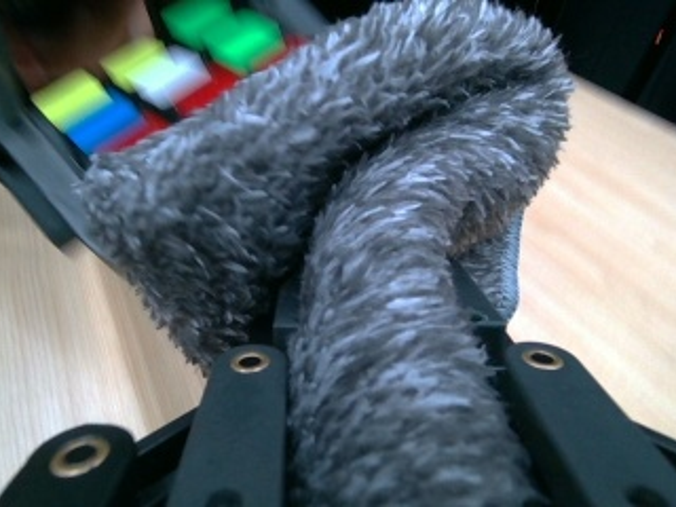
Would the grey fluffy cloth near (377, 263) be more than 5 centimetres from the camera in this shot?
Yes.
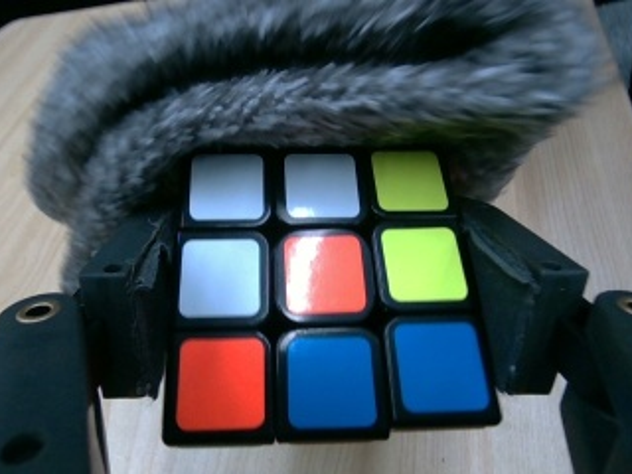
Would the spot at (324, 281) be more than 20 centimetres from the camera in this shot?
No.
